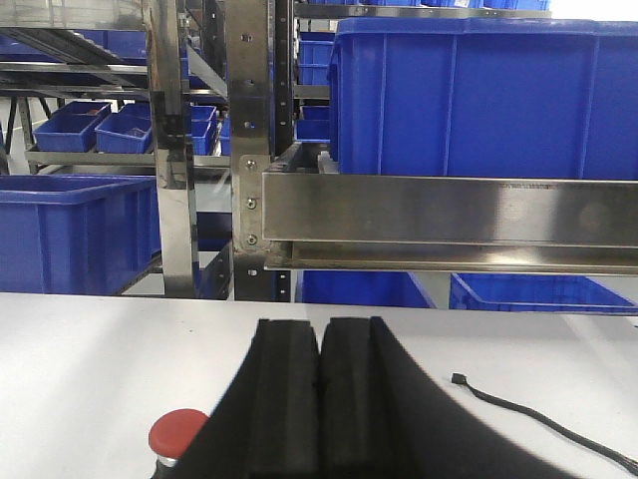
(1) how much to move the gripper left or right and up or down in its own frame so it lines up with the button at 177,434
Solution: left 3.2 inches, down 6.0 inches
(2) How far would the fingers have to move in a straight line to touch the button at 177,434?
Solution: 8.5 inches
